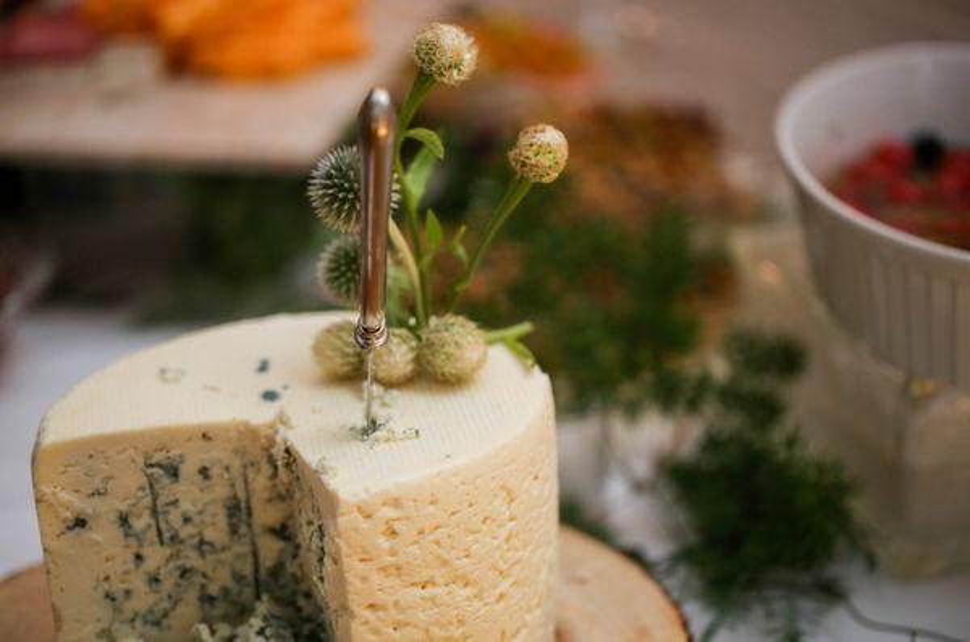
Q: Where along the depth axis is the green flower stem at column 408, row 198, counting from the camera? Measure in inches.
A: 27.8 in.
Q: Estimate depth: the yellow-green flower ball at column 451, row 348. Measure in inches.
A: 27.8 in.
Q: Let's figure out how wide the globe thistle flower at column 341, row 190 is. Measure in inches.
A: 1.3 in.
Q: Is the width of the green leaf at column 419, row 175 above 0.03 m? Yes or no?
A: No.
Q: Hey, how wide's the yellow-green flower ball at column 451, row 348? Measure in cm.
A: 2.7 cm.
